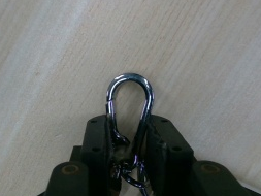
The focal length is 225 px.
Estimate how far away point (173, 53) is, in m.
0.11
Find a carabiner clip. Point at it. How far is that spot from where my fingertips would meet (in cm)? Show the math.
Where the fingertips would meet: pixel (129, 132), depth ≈ 11.4 cm
Carabiner clip: pixel (129, 91), depth ≈ 10.9 cm
Forward = object depth - fingertip depth = 10.9 - 11.4 = -0.5 cm
Right of the fingertips ≈ 0.0 cm
Down from the fingertips ≈ -2.0 cm
Distance = √(forward² + right² + down²) = √((-0.5)² + 0.0² + (-2.0)²) = 2.1 cm
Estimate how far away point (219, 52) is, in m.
0.11
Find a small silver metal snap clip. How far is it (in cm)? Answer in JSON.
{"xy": [129, 110], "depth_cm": 11.1}
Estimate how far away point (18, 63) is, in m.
0.11
